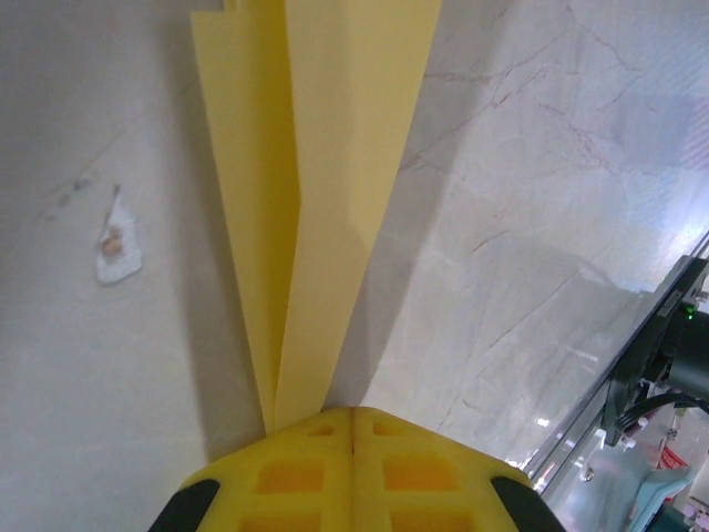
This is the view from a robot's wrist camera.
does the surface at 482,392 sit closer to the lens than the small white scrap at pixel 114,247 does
no

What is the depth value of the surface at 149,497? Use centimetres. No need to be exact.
7 centimetres

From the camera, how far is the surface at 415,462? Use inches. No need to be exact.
3 inches

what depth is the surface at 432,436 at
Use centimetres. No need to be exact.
8 centimetres

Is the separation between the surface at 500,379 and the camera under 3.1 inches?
no

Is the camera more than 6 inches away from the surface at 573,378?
yes

